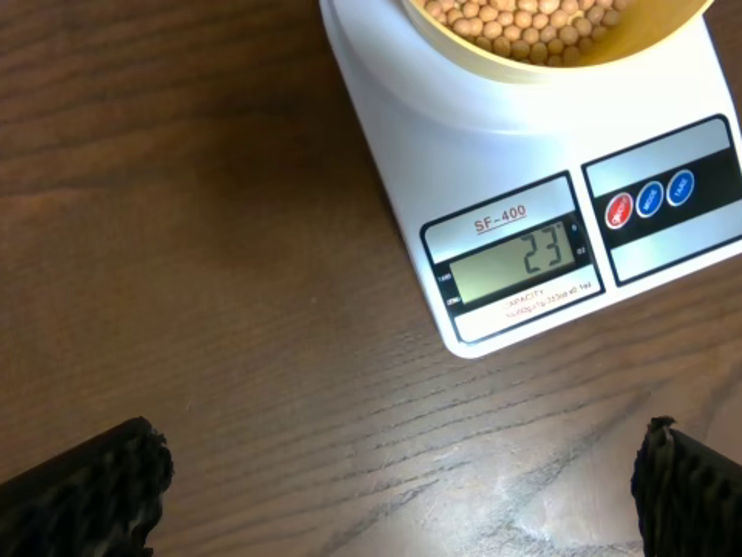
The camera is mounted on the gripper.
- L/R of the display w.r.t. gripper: Right
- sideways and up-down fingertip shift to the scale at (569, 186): 6.8 centimeters right and 1.5 centimeters up
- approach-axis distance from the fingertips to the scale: 13.5 centimeters
